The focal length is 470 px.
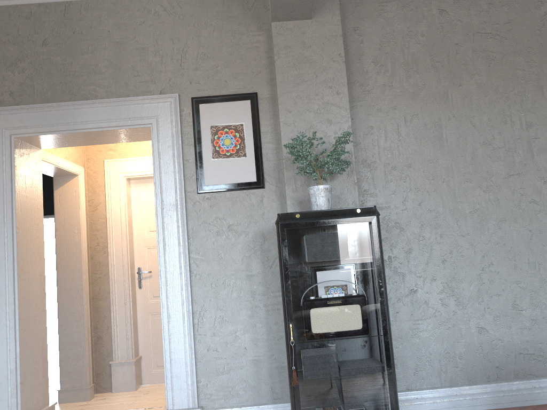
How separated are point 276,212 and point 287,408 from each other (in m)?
1.27

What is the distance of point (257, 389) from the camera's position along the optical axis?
3.09m

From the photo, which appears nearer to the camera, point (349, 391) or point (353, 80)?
point (349, 391)

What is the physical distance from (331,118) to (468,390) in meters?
1.98

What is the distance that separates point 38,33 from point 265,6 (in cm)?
160

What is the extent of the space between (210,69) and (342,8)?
104 cm

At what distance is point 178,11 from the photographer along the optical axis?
3347 mm

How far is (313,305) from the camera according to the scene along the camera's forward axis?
2.54 m

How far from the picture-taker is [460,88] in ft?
10.9

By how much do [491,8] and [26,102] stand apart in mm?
3333

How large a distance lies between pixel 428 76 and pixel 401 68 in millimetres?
200

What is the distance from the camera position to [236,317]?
10.3 feet

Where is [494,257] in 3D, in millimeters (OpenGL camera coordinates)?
(1357, -356, -3204)

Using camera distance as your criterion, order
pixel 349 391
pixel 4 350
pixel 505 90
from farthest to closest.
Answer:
pixel 505 90, pixel 4 350, pixel 349 391

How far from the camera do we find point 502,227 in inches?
127

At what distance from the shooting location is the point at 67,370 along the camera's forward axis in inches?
180

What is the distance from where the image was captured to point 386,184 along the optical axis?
3245 millimetres

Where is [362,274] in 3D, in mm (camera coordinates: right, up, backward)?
(374, -378, -2562)

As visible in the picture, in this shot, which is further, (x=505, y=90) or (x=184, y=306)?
(x=505, y=90)

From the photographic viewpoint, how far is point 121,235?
496 centimetres

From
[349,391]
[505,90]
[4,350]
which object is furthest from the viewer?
[505,90]

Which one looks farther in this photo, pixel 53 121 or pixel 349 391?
pixel 53 121

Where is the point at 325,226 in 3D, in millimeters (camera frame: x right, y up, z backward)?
(170, -115, -2586)
